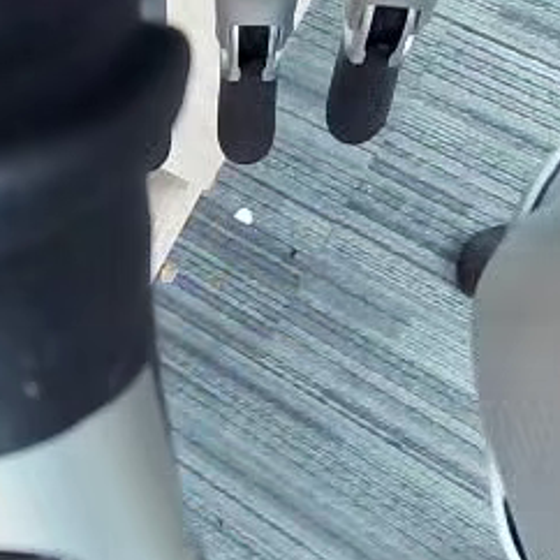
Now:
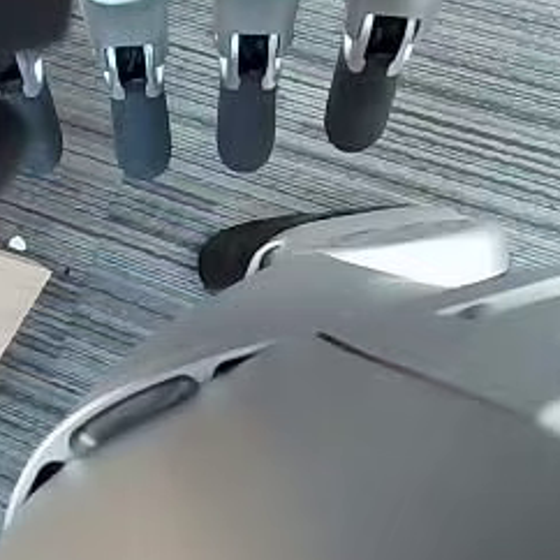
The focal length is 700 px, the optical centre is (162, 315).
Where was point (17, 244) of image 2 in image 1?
[244, 215]
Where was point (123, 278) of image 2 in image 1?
[355, 271]
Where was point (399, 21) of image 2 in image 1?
on the gripper
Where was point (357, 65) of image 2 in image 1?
on the gripper
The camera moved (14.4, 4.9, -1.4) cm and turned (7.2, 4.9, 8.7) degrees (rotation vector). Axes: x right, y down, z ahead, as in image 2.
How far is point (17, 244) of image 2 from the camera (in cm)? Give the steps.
Same point in image 1: (244, 215)
Lens distortion: small
Without the rotation = (244, 215) rotated by (-7.2, -4.9, -8.7) degrees = (174, 297)
Disparity in x = 174 - 17 = 157 px
Pixels from centre = 174 - 162 = 12 px
Depth = (focal length · move right - pixels from centre · move ahead) / disparity = (700 · 14.4 - 12 · (-1.4)) / 157 = (10080 - (-16.8)) / 157 = 10096.8 / 157 = 64.3 cm
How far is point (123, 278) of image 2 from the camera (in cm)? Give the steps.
Same point in image 1: (355, 271)
Lens distortion: small
Without the rotation = (355, 271) rotated by (-7.2, -4.9, -8.7) degrees = (290, 335)
Disparity in x = 290 - 123 = 167 px
Pixels from centre = 290 - 162 = 128 px
Depth = (focal length · move right - pixels from centre · move ahead) / disparity = (700 · 14.4 - 128 · (-1.4)) / 167 = (10080 - (-179.2)) / 167 = 10259.2 / 167 = 61.4 cm
